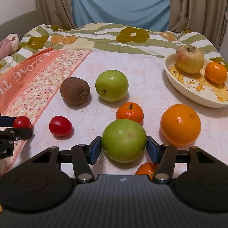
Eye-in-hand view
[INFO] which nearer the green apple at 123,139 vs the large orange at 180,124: the green apple
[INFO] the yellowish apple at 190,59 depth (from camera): 23.1 centimeters
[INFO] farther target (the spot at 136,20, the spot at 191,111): the spot at 136,20
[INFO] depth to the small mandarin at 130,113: 17.8 centimeters
